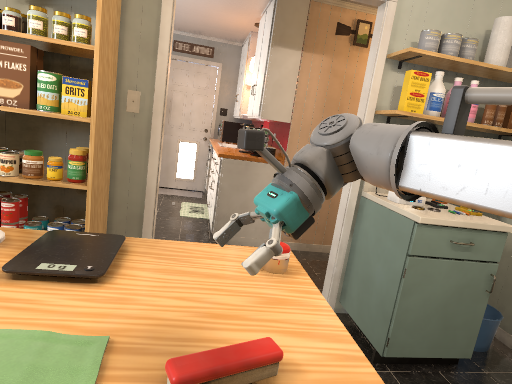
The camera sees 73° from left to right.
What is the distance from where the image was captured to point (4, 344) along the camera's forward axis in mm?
433

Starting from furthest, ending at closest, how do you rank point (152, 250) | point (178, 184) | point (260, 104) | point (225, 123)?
point (178, 184)
point (225, 123)
point (260, 104)
point (152, 250)

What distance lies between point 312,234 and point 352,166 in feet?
10.74

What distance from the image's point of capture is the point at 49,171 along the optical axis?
64.23 inches

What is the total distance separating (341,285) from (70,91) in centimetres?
201.2

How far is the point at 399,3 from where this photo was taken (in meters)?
2.06

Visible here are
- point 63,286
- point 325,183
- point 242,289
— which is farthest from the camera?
point 242,289

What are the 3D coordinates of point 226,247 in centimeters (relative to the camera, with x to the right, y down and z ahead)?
(-7.6, 14.4, 88.8)

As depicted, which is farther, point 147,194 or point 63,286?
point 147,194

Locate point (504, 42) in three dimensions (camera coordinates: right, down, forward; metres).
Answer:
(1.446, -0.870, 1.996)

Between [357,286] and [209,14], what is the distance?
11.719 feet

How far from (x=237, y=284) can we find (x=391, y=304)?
1.43 m

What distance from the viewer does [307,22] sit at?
3161 mm

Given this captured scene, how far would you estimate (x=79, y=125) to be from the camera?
191.1 centimetres

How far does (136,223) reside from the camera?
6.820 ft

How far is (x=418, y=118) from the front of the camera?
204.3cm

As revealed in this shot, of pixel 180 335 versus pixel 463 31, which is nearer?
pixel 180 335

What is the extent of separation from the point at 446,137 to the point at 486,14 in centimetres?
250.4

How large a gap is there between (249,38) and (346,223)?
3.35 m

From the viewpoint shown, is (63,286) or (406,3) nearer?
(63,286)

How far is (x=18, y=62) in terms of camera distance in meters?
1.52

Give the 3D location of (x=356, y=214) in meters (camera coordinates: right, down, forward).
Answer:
(0.677, 0.152, 2.311)

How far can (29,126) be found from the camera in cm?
187.1
